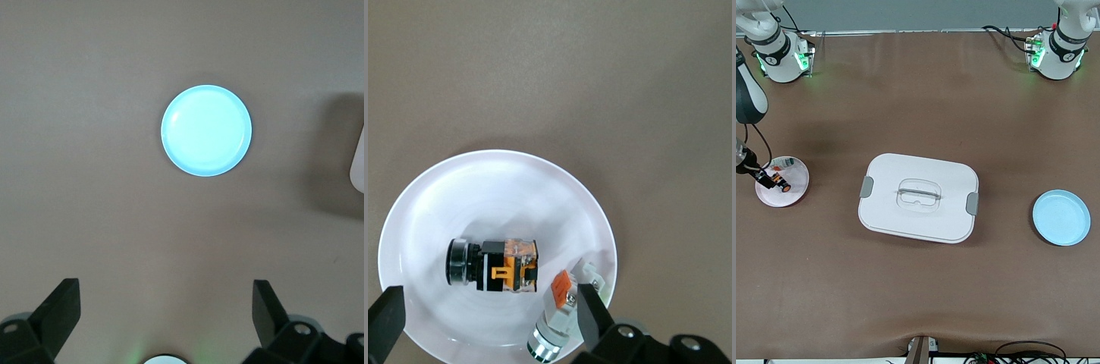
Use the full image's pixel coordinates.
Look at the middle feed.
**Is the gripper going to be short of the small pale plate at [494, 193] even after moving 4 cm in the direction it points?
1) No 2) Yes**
2) Yes

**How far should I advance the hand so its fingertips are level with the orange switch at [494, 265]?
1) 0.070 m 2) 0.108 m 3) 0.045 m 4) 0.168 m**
3) 0.045 m

